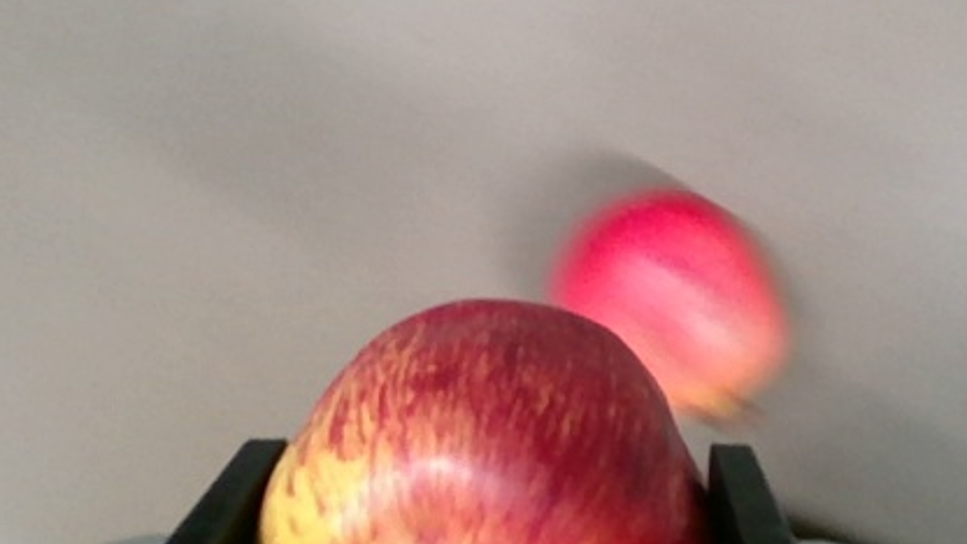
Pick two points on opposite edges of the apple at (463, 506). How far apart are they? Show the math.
True span ≈ 6.3 cm
Edge pixels: (263, 506), (705, 506)
Span in the image = 705 - 263 = 442 px
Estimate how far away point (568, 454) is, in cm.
11.6
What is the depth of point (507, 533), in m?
0.112
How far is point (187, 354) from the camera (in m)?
0.390
